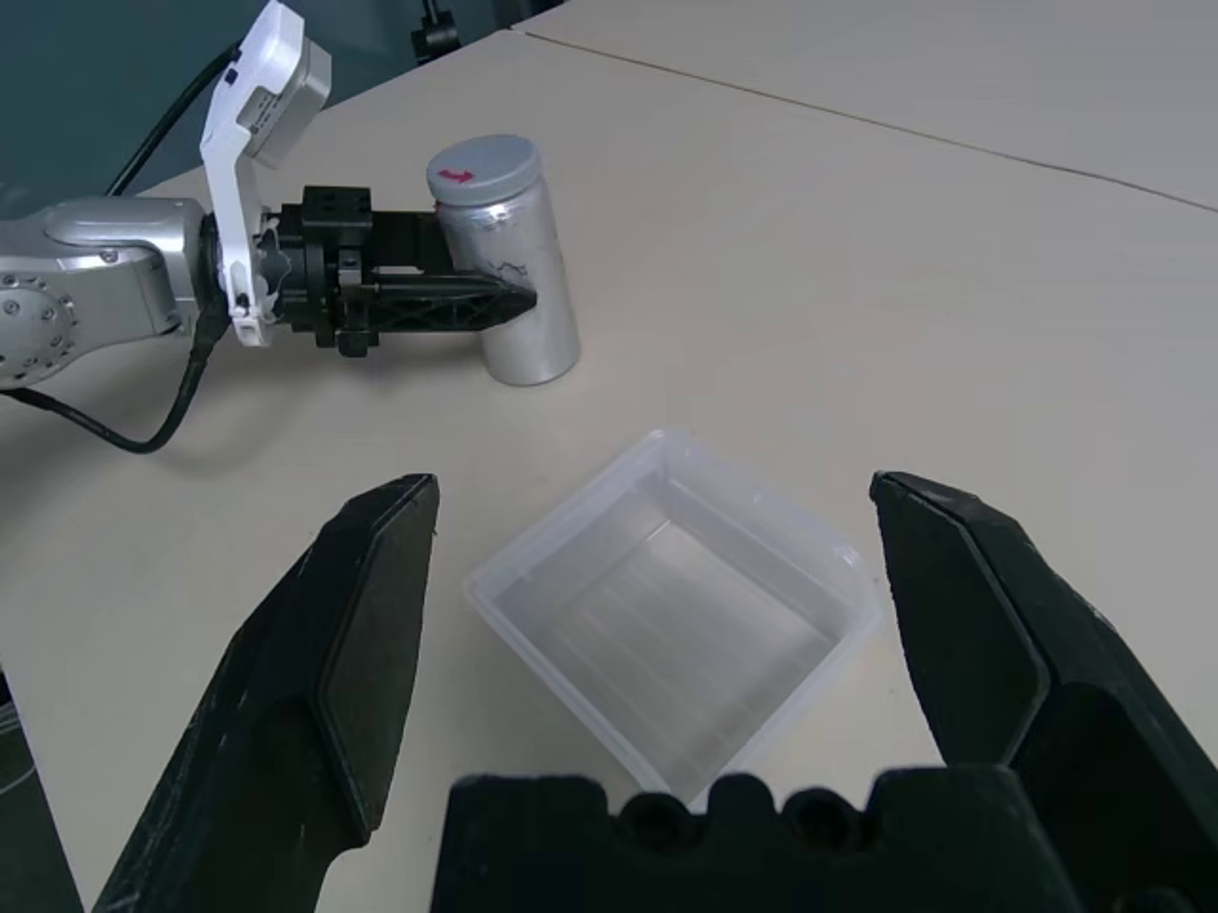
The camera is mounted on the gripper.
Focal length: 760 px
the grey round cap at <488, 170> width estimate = 5.0 centimetres.
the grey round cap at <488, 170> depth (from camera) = 32.5 centimetres.
